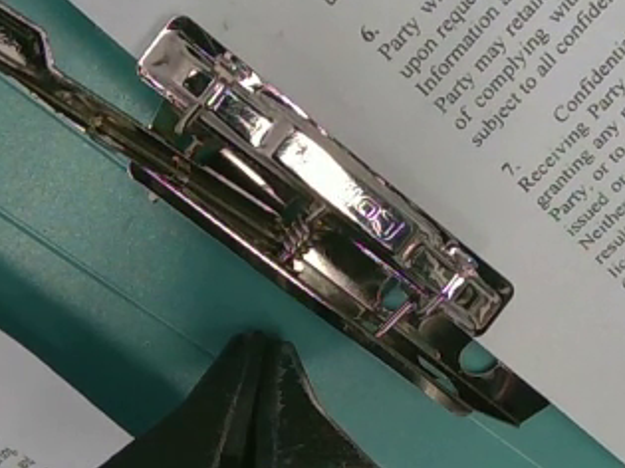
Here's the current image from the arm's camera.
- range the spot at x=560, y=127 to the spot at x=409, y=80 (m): 0.029
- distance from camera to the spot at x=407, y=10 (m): 0.128
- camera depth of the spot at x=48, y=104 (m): 0.129
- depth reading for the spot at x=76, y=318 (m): 0.144
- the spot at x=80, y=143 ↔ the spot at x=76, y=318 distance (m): 0.033
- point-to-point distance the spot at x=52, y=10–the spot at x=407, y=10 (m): 0.058
